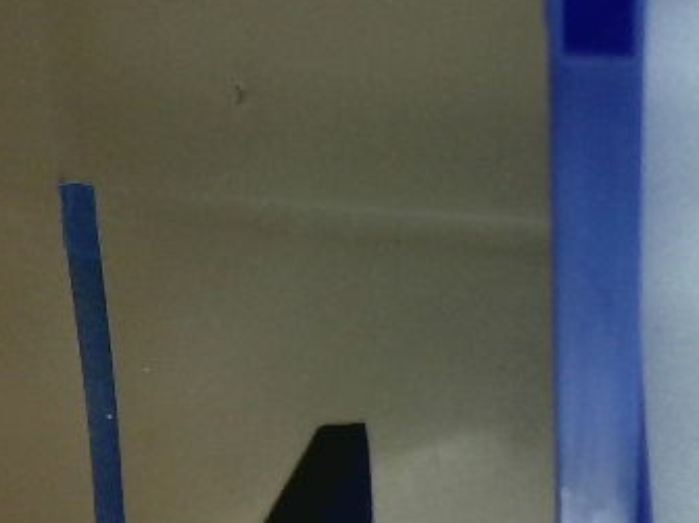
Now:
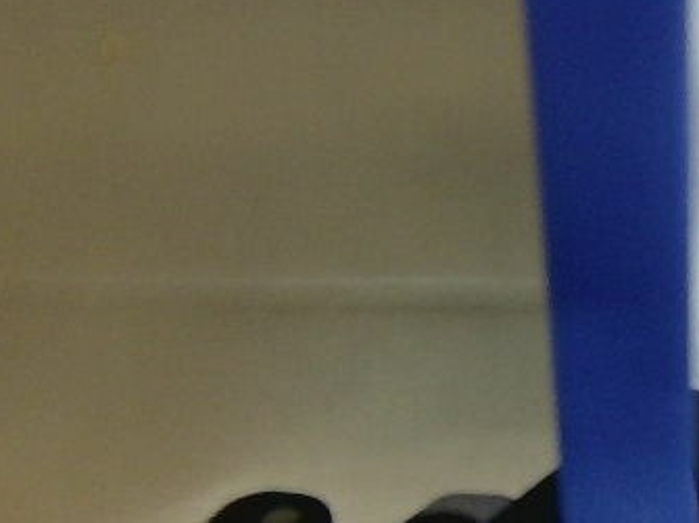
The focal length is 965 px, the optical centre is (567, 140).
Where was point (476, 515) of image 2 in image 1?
on the gripper
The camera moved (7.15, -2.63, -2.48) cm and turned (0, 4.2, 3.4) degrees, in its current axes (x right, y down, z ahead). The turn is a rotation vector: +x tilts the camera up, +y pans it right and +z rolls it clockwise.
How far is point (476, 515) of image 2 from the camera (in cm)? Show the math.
In image 1: it moves with the camera, so can't triangulate
Estimated depth ≈ 11.7 cm
